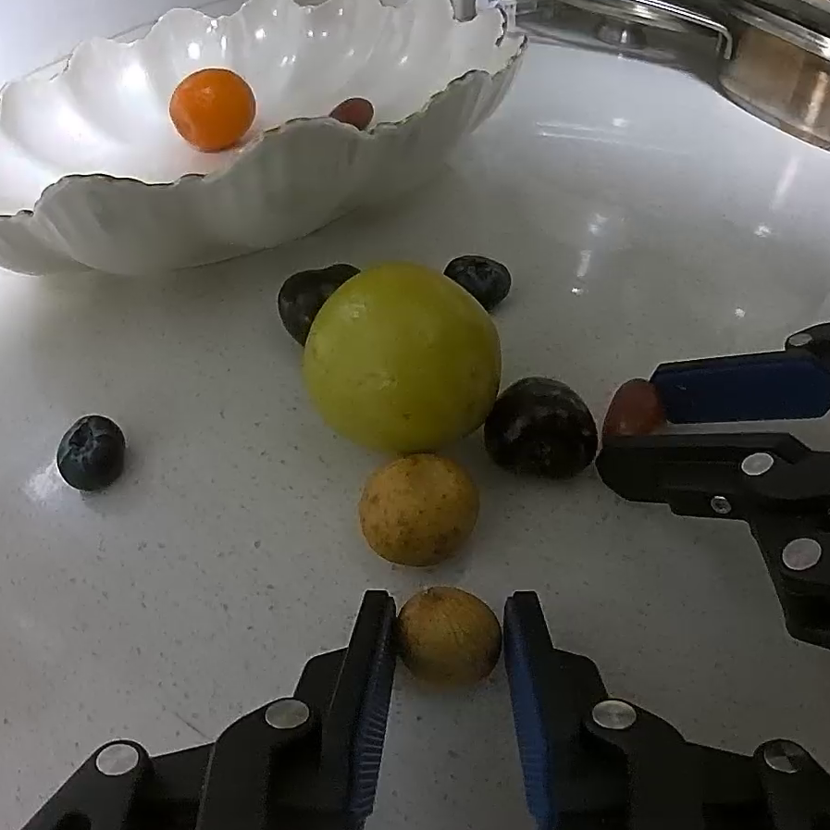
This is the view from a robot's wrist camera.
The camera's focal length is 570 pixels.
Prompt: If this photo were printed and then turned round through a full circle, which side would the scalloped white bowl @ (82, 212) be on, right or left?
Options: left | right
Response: left

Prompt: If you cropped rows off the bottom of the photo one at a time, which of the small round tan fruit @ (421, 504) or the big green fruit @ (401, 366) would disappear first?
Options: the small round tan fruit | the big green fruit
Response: the small round tan fruit

